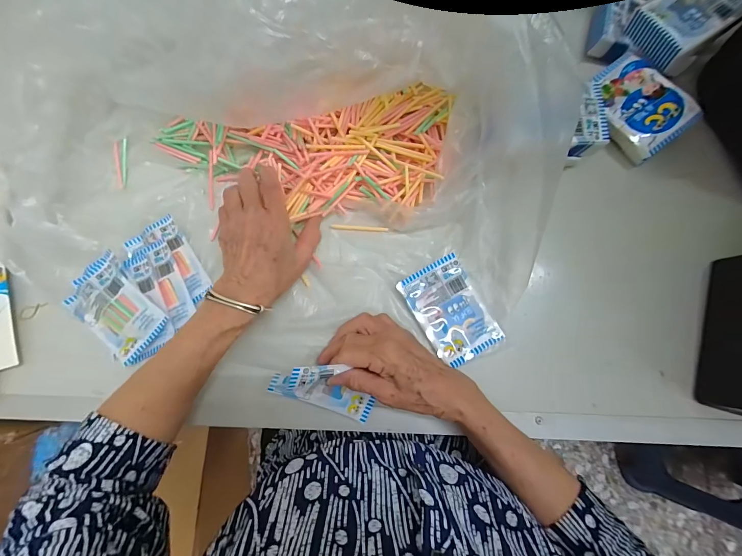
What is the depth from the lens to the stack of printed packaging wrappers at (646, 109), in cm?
35.6
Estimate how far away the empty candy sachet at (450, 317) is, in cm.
35.1
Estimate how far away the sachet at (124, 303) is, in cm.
35.3
